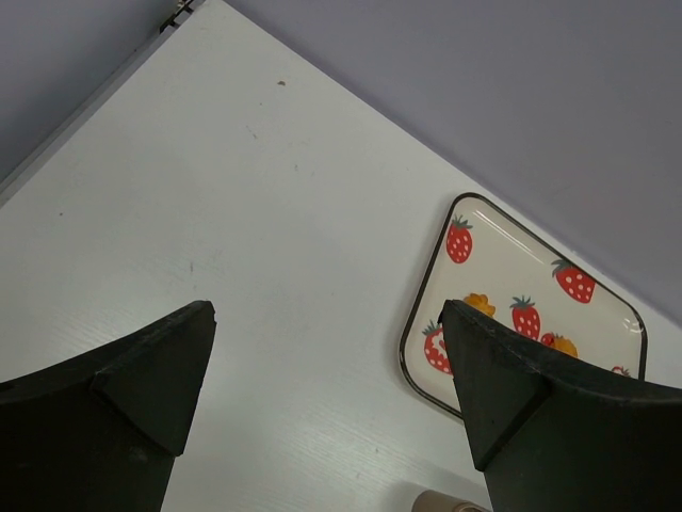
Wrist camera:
What's the z-distance of the tray seen at (422, 310) from the camera? Roughly is fine.
456 mm
Where along the depth axis is the spot at (66, 46), counting from the camera? Roughly is fine.
360 mm
Distance of the spot at (114, 385) from the lens? Roughly is fine.
85 mm
Need the farther of the spot at (644, 160) and the spot at (71, 253) from the camera.
the spot at (644, 160)
